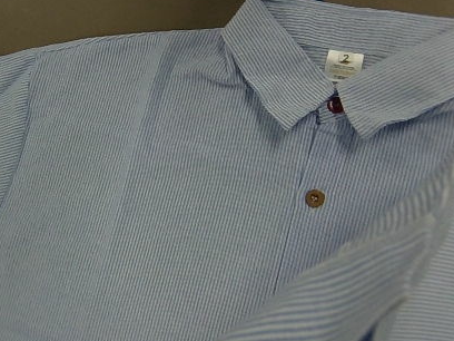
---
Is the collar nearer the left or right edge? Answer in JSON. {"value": "right"}
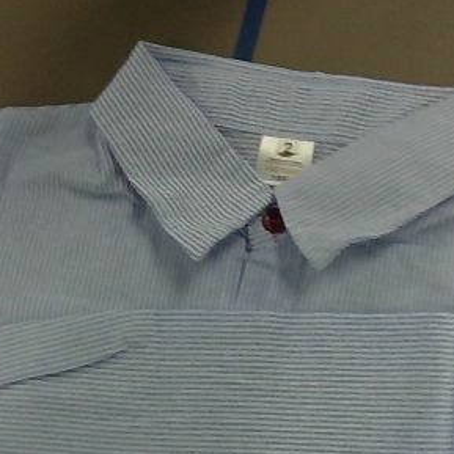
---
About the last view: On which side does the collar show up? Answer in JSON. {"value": "right"}
